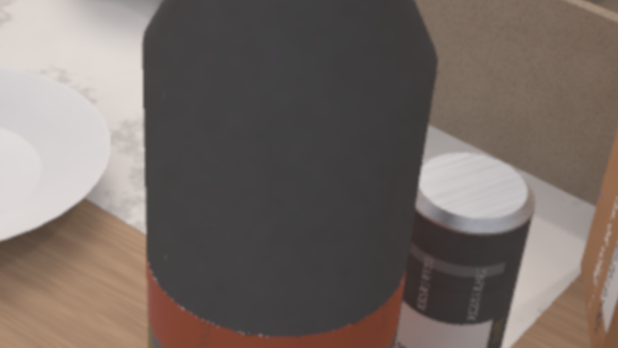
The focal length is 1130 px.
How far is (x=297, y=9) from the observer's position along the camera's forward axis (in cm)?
29.9

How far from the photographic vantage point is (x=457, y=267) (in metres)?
0.45

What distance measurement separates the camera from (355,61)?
0.30 meters

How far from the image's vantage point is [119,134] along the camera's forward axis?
70.4cm

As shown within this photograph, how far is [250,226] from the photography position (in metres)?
0.32

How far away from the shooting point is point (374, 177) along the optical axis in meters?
0.32
